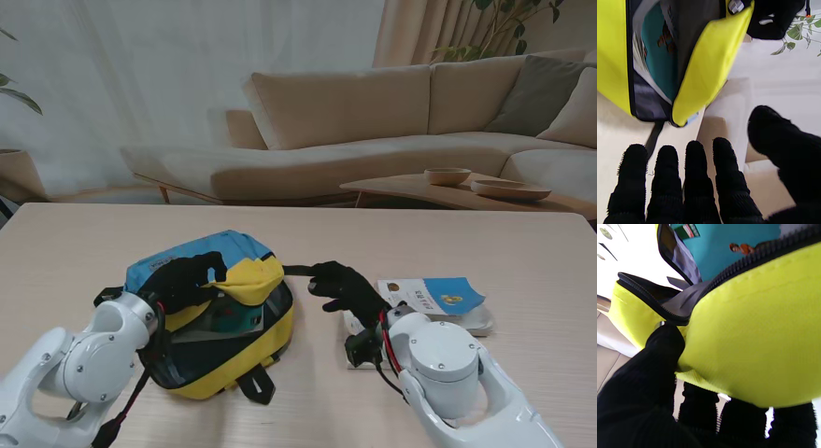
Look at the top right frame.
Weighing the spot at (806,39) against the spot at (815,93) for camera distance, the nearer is the spot at (815,93).
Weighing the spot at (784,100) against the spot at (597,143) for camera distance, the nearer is the spot at (597,143).
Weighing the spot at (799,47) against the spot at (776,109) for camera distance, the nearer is the spot at (776,109).
